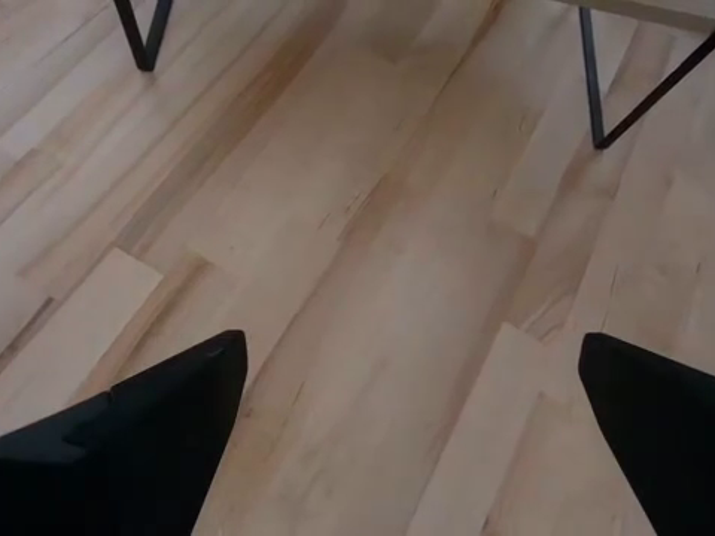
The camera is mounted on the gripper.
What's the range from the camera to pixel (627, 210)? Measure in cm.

Estimated at 42.4 cm.

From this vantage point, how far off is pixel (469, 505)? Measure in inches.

I'd estimate 12.7 in.

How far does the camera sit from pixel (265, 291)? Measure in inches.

Around 13.9 in.

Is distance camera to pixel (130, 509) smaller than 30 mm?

no

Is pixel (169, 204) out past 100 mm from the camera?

yes

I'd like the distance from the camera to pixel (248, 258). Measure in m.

Roughly 0.359 m.

